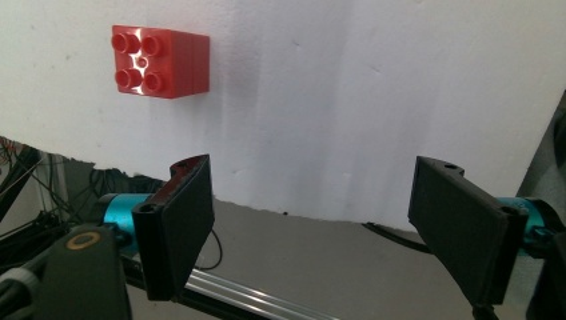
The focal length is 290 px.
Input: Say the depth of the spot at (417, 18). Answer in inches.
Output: 5 inches
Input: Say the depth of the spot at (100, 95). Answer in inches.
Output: 8 inches
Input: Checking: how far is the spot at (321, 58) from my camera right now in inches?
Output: 6 inches
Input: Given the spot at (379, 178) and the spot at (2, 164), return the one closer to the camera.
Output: the spot at (379, 178)
